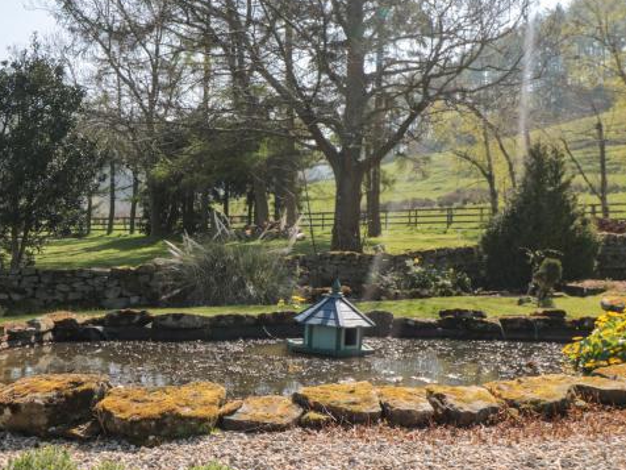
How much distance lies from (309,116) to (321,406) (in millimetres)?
12641

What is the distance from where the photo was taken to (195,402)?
191 inches

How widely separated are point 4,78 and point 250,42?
585 cm

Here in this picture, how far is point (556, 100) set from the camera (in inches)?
962

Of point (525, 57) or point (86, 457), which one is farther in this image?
point (525, 57)

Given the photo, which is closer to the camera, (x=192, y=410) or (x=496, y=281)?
(x=192, y=410)

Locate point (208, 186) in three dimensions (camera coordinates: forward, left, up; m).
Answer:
(25.10, 3.87, 1.79)

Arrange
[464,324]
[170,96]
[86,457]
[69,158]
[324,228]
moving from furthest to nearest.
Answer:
[324,228] → [170,96] → [69,158] → [464,324] → [86,457]

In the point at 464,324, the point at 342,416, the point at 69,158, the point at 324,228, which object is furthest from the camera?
the point at 324,228

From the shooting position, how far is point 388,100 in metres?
17.4

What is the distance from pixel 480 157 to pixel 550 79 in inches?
850

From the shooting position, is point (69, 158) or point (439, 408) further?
point (69, 158)

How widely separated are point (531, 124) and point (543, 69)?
2.55m

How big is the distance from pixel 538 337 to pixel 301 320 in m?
3.77

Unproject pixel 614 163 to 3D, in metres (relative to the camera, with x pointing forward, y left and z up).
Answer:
(64.11, -27.71, 6.52)

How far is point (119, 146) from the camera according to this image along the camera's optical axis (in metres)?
19.4

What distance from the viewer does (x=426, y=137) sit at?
21054 mm

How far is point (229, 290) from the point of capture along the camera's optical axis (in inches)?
476

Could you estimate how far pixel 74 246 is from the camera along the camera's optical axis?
29408 mm

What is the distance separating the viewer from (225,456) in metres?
4.08

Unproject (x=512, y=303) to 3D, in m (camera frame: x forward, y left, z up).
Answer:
(13.02, -3.75, -1.29)

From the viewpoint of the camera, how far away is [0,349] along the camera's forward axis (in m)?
8.73

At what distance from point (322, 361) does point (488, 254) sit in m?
9.74
